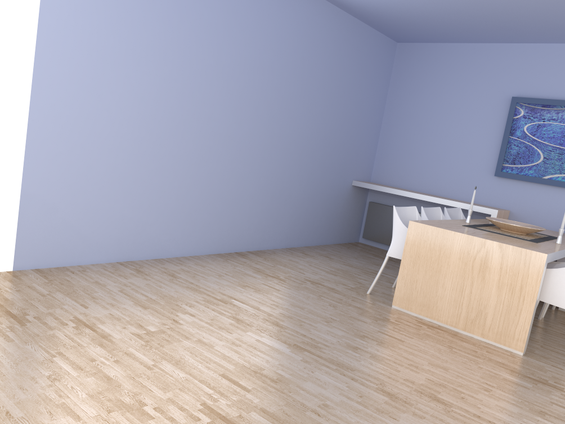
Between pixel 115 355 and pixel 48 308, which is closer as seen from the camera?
pixel 115 355

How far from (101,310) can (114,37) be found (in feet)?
6.32

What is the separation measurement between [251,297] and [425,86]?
400 cm

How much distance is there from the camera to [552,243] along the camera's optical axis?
13.3 ft

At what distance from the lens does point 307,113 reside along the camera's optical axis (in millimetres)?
5420

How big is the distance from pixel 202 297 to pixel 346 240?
3.45 m

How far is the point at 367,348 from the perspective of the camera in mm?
3060

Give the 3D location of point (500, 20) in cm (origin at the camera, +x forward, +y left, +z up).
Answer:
(494, -215, 189)

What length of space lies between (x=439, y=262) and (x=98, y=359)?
2.53m

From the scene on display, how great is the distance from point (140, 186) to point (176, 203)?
1.35ft

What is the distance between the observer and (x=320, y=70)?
5.43 meters

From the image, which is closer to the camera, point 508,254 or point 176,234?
point 508,254

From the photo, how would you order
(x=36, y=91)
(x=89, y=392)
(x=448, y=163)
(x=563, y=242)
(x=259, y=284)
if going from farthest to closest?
1. (x=448, y=163)
2. (x=563, y=242)
3. (x=259, y=284)
4. (x=36, y=91)
5. (x=89, y=392)

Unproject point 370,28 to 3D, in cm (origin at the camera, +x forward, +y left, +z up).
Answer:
(599, -105, 220)

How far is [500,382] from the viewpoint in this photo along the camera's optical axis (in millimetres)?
2897

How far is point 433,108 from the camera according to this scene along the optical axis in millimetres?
6247

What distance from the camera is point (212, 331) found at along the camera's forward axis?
115 inches

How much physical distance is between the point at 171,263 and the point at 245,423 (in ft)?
7.74

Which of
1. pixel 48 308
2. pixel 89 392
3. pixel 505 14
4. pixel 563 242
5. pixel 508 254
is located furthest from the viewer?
pixel 505 14

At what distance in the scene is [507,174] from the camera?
18.5 feet

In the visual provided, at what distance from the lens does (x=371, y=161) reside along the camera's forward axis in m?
6.70

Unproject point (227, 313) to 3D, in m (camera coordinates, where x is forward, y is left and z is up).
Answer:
(3.25, 0.36, -0.66)

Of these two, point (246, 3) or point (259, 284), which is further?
point (246, 3)
